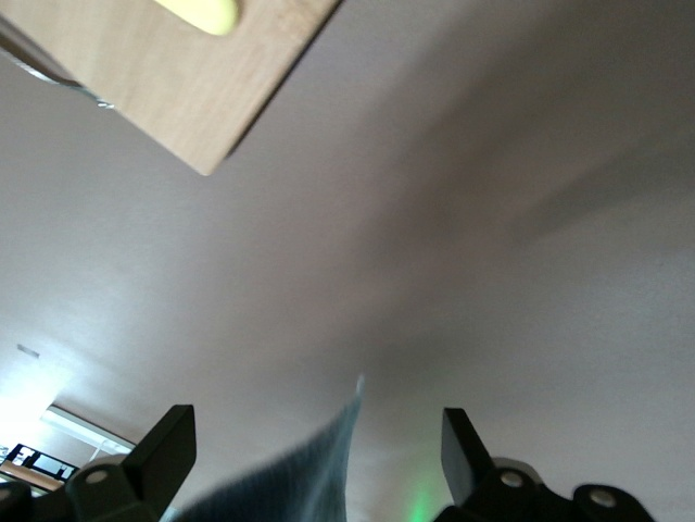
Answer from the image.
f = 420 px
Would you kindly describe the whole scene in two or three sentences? A pale, smooth surface with soft shadows fills most of the view, and the corner of a light wooden board with something yellow on it juts in at the top left. Two black gripper fingers show at the bottom, with a pointed piece of blue-grey fabric between them. A bright area and part of a room can be seen at the lower left.
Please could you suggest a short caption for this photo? Gripper with blue-grey fabric below a wooden corner
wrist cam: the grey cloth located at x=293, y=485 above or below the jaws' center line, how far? down: 23 mm
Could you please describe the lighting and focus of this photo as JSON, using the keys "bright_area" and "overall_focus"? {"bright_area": "lower left", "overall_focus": "somewhat soft"}
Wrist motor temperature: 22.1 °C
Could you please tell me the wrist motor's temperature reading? 22.1 °C
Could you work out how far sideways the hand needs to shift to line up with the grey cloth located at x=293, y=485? left: 10 mm
